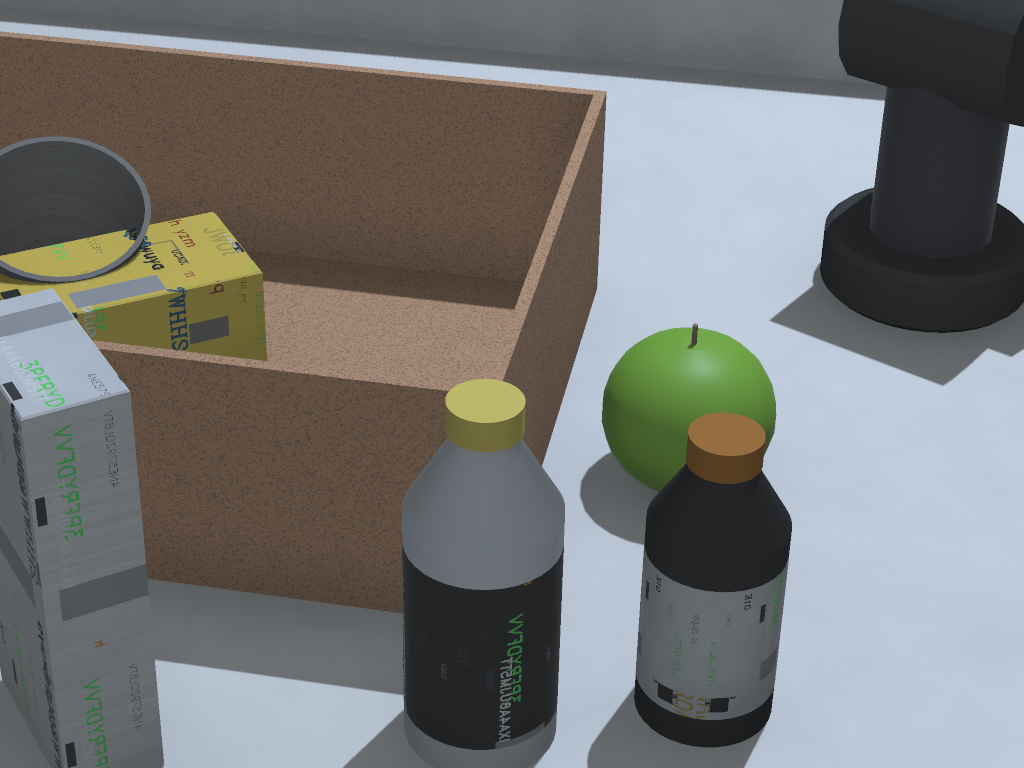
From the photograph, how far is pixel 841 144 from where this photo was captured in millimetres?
1346

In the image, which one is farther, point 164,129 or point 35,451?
point 164,129

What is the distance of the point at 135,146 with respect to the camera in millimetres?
1188

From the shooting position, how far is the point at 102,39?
1458mm

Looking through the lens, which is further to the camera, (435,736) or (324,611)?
(324,611)

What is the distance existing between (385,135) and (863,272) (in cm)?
26.8

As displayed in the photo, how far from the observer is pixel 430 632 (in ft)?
2.715

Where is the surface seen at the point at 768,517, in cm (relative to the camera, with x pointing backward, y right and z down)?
(-83.3, 10.0, 5.2)

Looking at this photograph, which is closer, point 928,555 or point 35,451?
point 35,451

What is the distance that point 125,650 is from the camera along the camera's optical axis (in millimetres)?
821

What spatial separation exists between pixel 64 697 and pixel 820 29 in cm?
78.4

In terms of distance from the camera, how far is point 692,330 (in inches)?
39.06

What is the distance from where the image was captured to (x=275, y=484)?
921 millimetres

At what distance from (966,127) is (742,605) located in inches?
14.99

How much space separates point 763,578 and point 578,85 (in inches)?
25.17

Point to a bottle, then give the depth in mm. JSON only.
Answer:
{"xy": [482, 589], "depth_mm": 807}

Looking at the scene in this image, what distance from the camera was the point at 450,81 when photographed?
1.130 m

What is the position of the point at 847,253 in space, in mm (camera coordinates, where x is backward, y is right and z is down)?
(-1161, 182, -71)
